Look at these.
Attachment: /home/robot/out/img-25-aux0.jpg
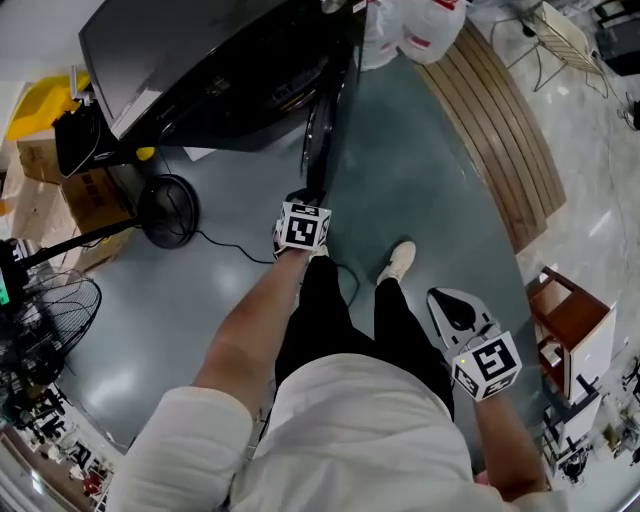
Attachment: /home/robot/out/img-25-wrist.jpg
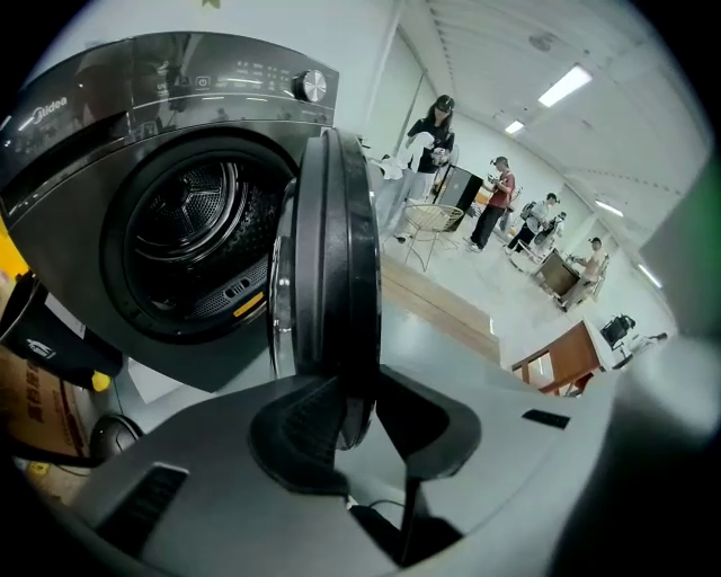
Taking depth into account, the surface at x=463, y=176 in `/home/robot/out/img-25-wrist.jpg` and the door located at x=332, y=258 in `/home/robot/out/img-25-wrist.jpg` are 10.1 feet apart.
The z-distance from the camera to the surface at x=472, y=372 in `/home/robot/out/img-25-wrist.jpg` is 2.5 feet.
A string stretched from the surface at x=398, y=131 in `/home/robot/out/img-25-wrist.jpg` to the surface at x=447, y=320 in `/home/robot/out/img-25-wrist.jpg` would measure 10.3 feet.
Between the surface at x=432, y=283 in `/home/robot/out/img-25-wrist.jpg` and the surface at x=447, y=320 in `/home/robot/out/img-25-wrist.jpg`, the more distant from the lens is the surface at x=432, y=283 in `/home/robot/out/img-25-wrist.jpg`.
